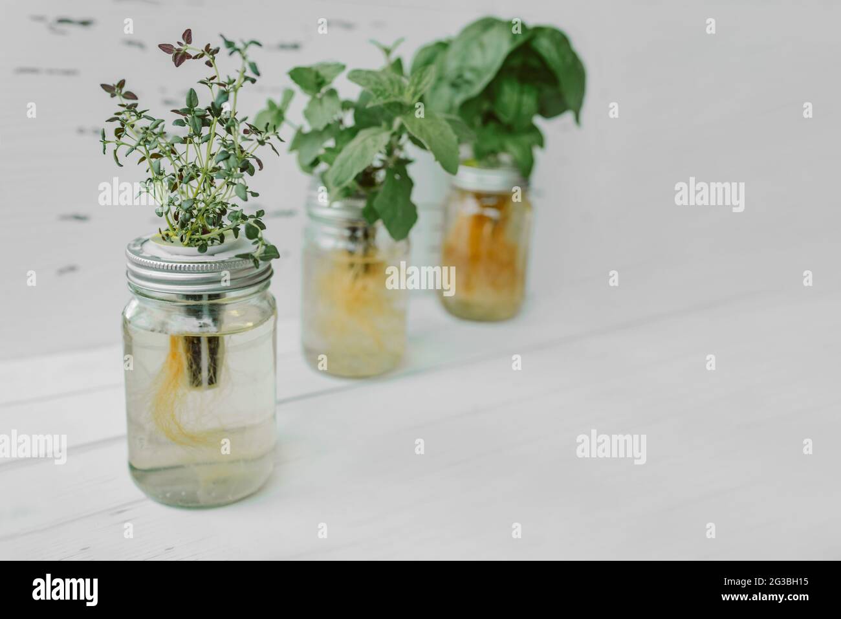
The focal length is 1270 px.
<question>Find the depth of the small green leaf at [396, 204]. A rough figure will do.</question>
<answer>79 cm</answer>
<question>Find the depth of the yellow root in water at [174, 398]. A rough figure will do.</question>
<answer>67 cm</answer>
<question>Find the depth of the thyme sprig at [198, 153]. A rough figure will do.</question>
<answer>66 cm</answer>
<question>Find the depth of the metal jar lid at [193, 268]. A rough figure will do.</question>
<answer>64 cm</answer>
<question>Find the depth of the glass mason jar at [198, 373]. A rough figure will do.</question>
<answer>67 cm</answer>
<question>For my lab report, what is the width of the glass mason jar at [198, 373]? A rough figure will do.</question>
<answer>8 cm</answer>
